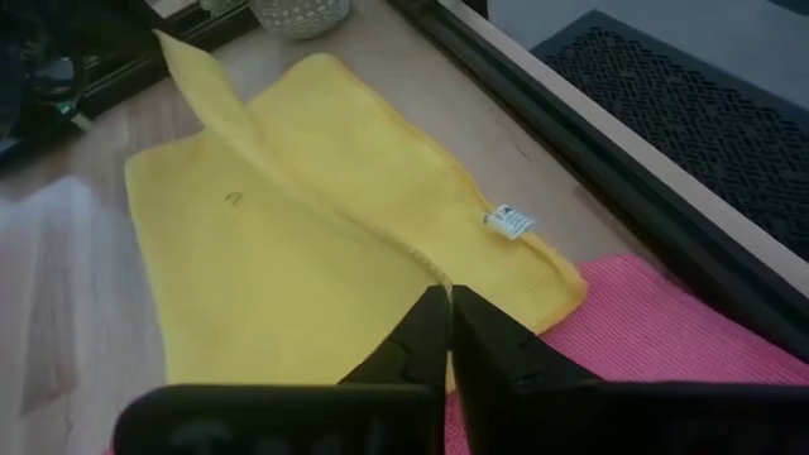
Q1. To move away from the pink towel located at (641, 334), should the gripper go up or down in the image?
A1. up

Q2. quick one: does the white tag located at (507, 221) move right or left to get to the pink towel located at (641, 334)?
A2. right

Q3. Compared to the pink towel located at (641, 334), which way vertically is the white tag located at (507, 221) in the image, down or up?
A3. up

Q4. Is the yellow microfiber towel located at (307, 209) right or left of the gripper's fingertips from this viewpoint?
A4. left

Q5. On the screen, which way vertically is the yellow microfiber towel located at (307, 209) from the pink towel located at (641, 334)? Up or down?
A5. up

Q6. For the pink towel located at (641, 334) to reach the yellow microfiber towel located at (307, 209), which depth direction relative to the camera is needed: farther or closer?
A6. farther

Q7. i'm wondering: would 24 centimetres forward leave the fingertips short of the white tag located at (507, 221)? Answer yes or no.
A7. no

